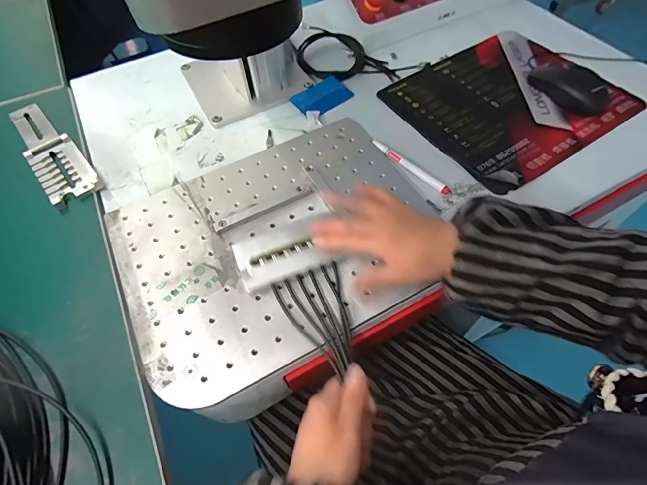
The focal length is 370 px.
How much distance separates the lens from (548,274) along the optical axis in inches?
12.35

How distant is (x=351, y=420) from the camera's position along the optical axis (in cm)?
27.4

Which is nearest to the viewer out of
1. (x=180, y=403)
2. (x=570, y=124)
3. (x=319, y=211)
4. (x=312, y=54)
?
(x=180, y=403)

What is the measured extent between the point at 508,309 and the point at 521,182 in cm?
18.7

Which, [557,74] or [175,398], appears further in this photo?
[557,74]

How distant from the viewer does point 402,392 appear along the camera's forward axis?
1.567 feet

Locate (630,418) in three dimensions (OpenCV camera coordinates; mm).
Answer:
(187, 107, 224)

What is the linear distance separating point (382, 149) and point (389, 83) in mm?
150

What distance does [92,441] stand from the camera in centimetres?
31.4

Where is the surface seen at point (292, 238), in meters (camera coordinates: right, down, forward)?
(-0.034, -0.004, 0.402)

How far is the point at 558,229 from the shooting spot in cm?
33.4

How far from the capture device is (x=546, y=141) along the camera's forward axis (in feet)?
1.583

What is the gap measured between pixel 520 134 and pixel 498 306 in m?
0.276

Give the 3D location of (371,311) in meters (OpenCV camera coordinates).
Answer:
(0.047, 0.067, 0.361)

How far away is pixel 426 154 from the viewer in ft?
1.588

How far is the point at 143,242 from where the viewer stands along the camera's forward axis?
0.421 metres

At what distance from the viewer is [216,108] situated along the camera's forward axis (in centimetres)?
54.9

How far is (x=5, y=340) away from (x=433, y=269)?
0.420 meters

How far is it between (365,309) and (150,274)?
0.763 feet

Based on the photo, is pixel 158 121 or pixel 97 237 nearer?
pixel 97 237

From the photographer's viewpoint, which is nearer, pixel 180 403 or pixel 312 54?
pixel 180 403

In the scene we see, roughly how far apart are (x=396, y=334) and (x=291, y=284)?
234 mm

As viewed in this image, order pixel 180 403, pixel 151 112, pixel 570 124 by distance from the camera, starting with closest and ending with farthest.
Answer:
1. pixel 180 403
2. pixel 570 124
3. pixel 151 112
